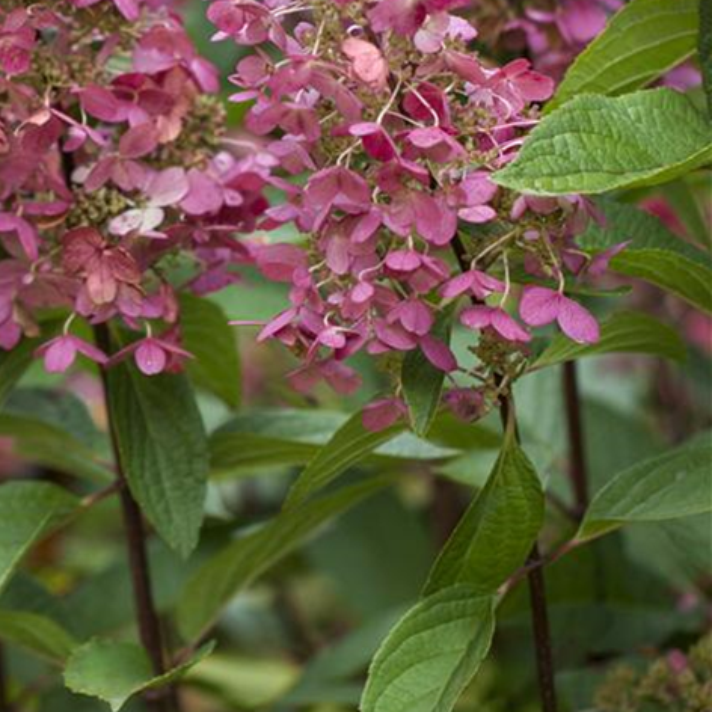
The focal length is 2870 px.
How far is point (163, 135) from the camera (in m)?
0.903
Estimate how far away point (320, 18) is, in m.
0.843
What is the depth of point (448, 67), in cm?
83.7
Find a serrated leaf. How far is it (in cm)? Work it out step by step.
Pixel: (297, 441)
Edges: (210, 441), (494, 444)
Size in the image = √((494 - 210)² + (444 - 441)²) = 284 px
Physical size ≈ 9.7 cm
Distance from the camera = focal length · physical size / size in the image = 2870 · 9.7 / 284 = 98.0 cm
